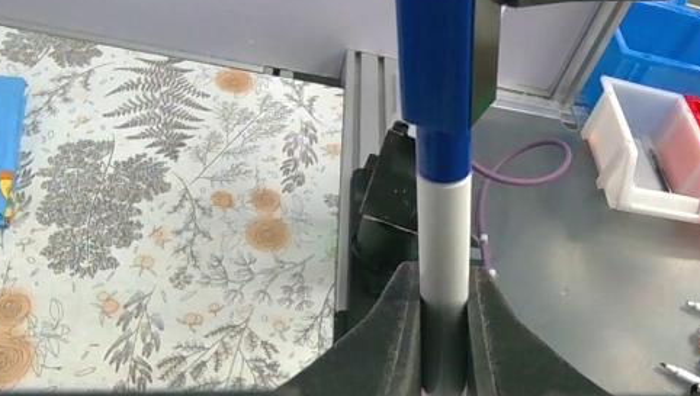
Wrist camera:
Does the spot at pixel (686, 76) or the spot at pixel (267, 293) sit farther from the camera? spot at pixel (686, 76)
Work out how far the spot at pixel (267, 293) is from the spot at pixel (311, 195). Use centimeters. Round it. 12
Work out how far the spot at pixel (311, 195) is from the camera's viewpoint. Use centimeters. Round it. 64
